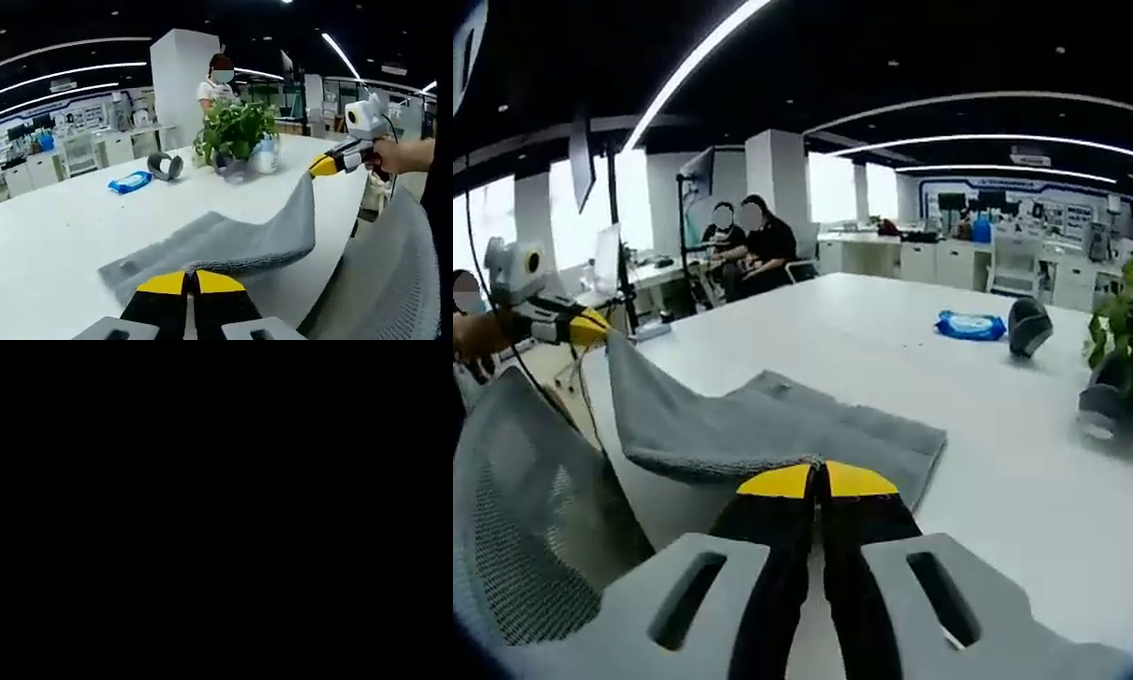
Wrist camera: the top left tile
i need the depth for the grey towel at <215, 243>
1. 6.4 centimeters
2. 40.0 centimeters
3. 11.8 centimeters
4. 21.7 centimeters
2. 40.0 centimeters
Depth to the plant at <235, 131>, please.
1. 267.0 centimeters
2. 80.3 centimeters
3. 146.5 centimeters
4. 44.1 centimeters
2. 80.3 centimeters
Tell me how far into the scene point <69, 220> sits, measured from the camera.
1. 294.9 centimeters
2. 47.5 centimeters
3. 160.4 centimeters
4. 87.3 centimeters
2. 47.5 centimeters
Distance of the white pillar at <182, 84> from the lens?
1. 135.6 centimeters
2. 321.3 centimeters
3. 208.7 centimeters
4. 494.5 centimeters
2. 321.3 centimeters
depth of point <120, 101>
1. 507.9 centimeters
2. 336.6 centimeters
1. 507.9 centimeters
Tell me the distance from the camera to point <224, 12>.
1. 184.4 centimeters
2. 261.3 centimeters
2. 261.3 centimeters
